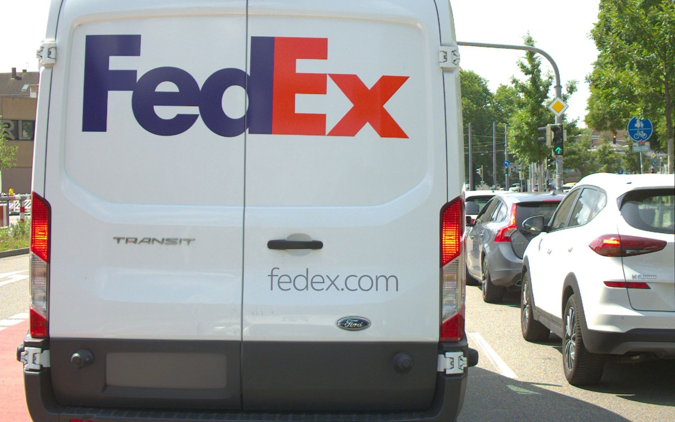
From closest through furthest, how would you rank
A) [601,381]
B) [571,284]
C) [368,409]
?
[368,409], [601,381], [571,284]

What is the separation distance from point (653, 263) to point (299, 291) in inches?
165

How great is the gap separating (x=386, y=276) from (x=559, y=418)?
3.35 metres

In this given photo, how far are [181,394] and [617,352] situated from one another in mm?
4405

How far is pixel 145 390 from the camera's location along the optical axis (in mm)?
5212

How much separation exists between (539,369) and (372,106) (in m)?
5.61

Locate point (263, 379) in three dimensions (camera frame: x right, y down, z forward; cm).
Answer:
(-30, 72, 509)

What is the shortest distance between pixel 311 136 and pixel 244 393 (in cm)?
113

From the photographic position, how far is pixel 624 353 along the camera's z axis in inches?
338

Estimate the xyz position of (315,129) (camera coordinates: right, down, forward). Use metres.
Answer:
(-0.09, -0.33, 5.22)

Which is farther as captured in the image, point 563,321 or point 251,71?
point 563,321

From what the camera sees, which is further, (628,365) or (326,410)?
(628,365)

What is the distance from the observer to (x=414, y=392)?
5.12 metres

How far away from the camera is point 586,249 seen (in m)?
9.33

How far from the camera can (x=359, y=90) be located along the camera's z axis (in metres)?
5.24

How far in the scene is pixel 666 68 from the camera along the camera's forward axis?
19.7 metres

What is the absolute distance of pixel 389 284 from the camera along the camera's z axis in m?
5.15

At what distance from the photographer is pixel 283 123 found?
5.21 metres

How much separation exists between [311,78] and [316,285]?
883 millimetres

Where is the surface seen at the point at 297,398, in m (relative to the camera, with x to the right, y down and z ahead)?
(-0.16, 0.81, 5.09)

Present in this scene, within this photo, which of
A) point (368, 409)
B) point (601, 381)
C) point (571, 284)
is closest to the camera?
point (368, 409)

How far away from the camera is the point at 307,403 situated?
5.08 metres

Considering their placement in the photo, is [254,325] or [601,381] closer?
[254,325]
